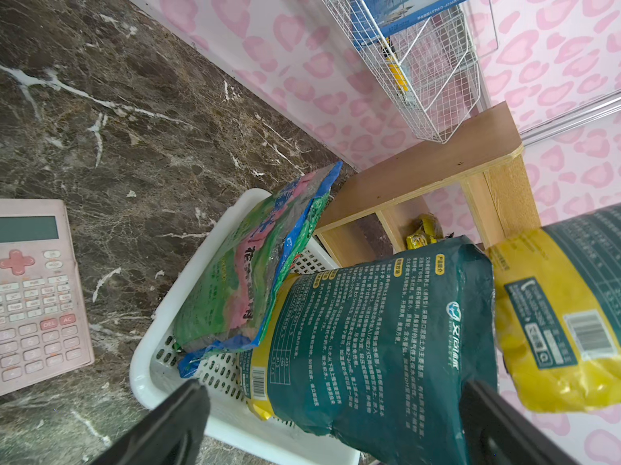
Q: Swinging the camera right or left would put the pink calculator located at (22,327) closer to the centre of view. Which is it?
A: left
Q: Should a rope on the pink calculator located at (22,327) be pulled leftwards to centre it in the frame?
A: no
